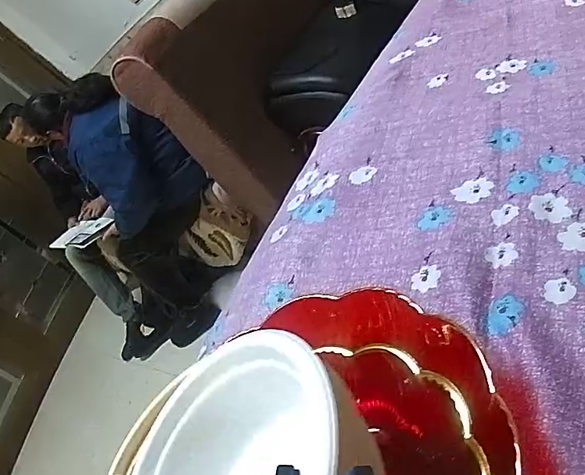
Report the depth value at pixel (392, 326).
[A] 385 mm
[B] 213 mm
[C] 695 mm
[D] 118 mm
B
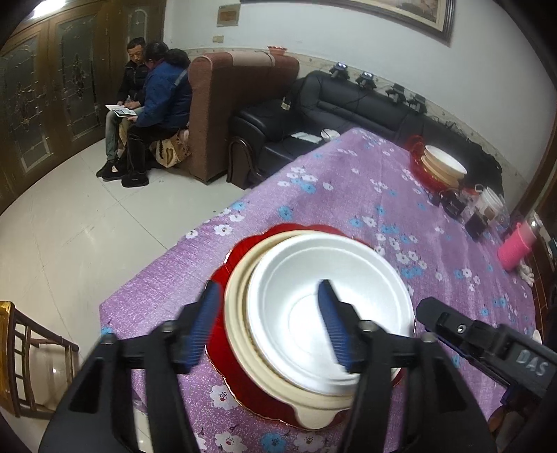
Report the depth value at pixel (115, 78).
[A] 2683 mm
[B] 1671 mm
B
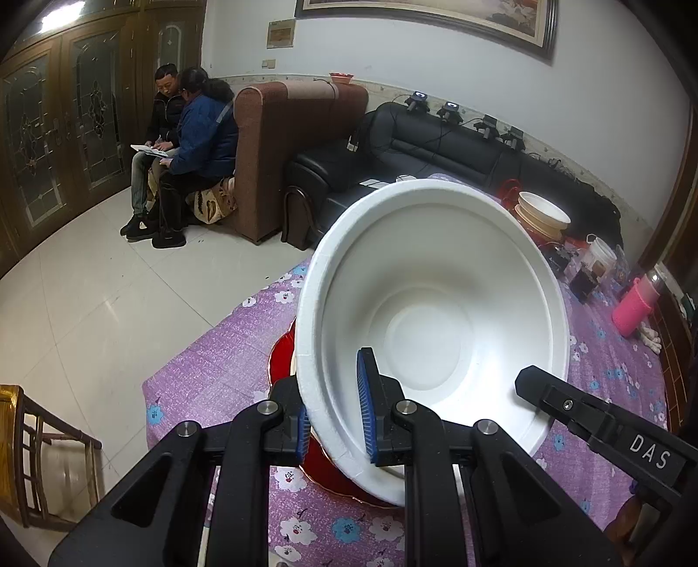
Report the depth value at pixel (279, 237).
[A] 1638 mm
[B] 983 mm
A
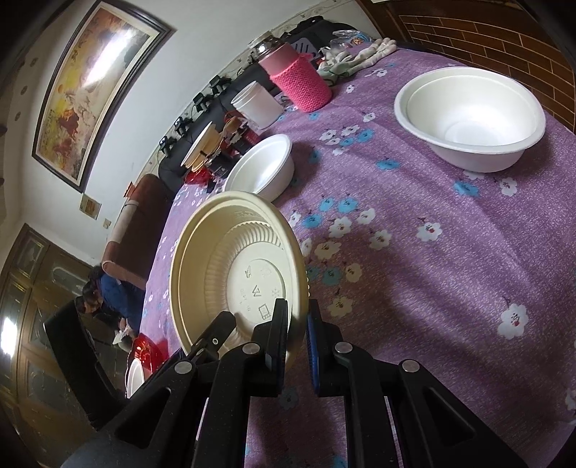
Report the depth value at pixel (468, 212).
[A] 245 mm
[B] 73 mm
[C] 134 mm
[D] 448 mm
C
